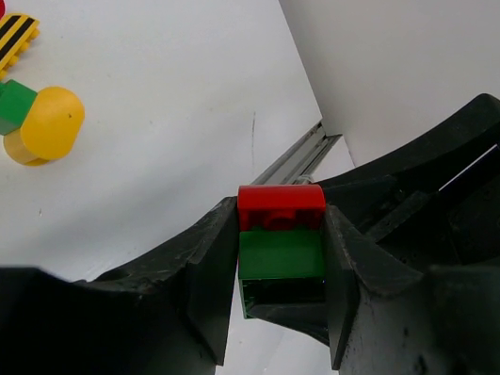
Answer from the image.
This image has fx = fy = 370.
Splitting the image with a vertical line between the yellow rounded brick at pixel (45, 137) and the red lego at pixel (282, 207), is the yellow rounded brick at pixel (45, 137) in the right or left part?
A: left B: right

A

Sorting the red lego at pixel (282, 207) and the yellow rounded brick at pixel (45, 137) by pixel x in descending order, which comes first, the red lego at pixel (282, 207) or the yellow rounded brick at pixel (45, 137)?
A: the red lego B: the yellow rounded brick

A

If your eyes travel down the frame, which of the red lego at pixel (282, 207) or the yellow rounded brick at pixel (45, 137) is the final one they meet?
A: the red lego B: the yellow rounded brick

A

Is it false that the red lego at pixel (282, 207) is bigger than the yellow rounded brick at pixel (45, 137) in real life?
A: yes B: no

A

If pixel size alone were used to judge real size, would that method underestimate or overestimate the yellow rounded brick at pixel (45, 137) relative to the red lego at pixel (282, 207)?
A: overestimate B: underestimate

B

